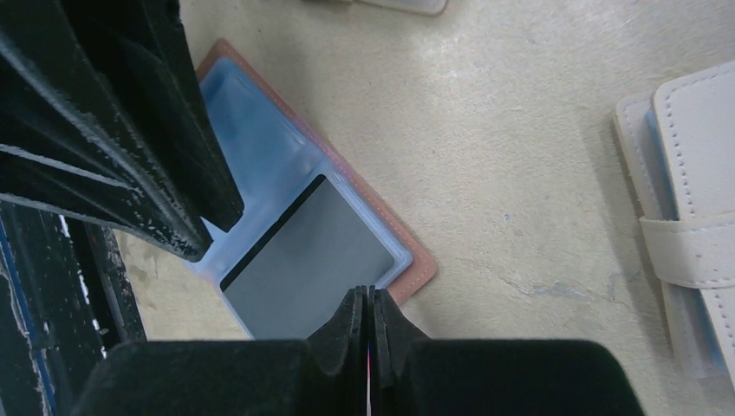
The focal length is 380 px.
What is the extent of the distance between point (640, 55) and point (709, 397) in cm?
13.2

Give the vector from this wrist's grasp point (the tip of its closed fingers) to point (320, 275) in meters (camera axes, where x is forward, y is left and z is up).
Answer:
(0.031, 0.023, 0.006)

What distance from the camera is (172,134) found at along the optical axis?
14.0cm

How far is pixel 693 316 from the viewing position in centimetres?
12.2

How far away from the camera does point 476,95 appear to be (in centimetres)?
15.9

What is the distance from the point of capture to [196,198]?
0.507 ft

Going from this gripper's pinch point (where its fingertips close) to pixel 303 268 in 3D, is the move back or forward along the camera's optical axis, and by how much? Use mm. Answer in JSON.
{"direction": "forward", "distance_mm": 34}

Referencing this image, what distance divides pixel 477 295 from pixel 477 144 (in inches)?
2.60

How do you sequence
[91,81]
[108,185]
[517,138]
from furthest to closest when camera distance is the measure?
[517,138] → [108,185] → [91,81]

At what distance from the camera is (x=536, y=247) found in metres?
0.156

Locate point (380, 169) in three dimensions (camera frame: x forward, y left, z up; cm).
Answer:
(17.5, -0.3, 2.0)

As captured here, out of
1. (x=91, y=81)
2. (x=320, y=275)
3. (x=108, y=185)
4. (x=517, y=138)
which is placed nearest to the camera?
(x=91, y=81)

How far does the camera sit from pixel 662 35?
0.448 ft

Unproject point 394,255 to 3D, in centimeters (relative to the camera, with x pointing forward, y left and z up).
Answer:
(16.4, -0.9, -1.9)

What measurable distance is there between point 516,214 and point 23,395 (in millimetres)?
349

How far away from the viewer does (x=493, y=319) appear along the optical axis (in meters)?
0.164

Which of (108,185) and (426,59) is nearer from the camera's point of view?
(108,185)

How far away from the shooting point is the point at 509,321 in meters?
0.162

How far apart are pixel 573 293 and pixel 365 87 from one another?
12.7cm

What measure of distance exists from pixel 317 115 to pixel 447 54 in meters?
0.066

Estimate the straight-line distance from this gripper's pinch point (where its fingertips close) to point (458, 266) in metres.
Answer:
0.046

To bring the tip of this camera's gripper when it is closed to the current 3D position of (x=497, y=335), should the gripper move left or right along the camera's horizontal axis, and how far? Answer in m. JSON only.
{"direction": "right", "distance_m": 0.056}

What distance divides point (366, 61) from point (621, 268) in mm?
139

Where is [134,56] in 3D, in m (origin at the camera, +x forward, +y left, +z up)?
(0.125, 0.081, 0.052)

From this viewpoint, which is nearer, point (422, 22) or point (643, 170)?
point (643, 170)

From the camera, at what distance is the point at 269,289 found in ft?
0.612

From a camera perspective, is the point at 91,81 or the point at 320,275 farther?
the point at 320,275
